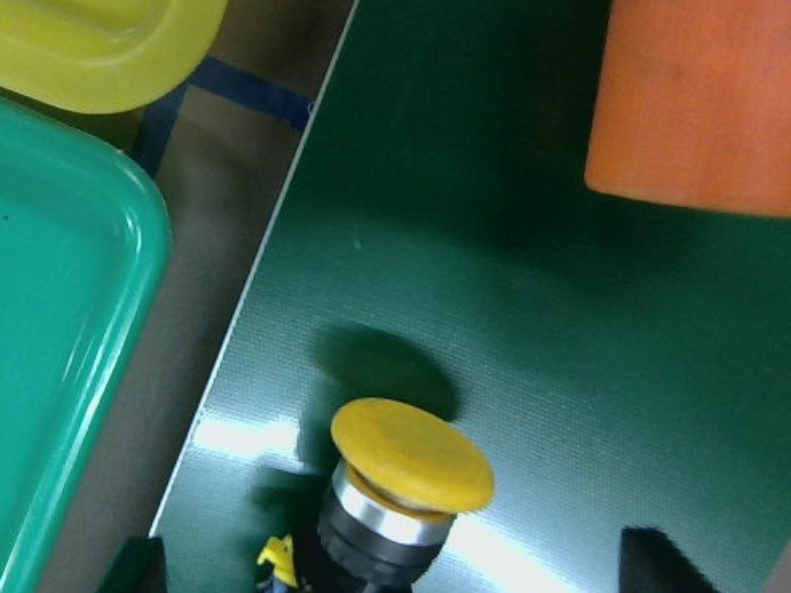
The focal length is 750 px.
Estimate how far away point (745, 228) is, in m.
0.172
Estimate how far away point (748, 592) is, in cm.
18.9
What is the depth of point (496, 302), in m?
0.176
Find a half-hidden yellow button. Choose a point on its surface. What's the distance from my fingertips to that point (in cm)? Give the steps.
Where the fingertips would meet: pixel (386, 549), depth ≈ 16.0 cm
Half-hidden yellow button: pixel (413, 455), depth ≈ 16.1 cm
Ahead = object depth - fingertip depth = 16.1 - 16.0 = 0.1 cm
Right of the fingertips ≈ 0.6 cm
Down from the fingertips ≈ -2.0 cm
Straight-line distance = √(ahead² + right² + down²) = √(0.1² + 0.6² + (-2.0)²) = 2.1 cm
